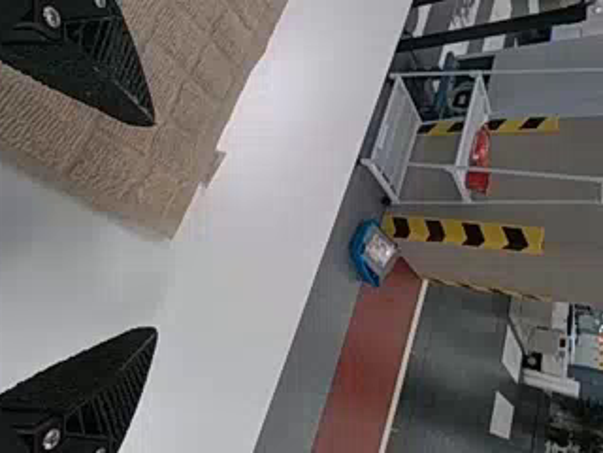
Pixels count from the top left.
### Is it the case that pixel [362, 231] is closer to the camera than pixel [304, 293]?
no

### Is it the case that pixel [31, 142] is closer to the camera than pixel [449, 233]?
yes

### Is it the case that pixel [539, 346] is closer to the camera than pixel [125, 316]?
no

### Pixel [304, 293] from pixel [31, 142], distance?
0.23 m

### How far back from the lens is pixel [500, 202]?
1.87 m

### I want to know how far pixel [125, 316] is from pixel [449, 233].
1.98 m

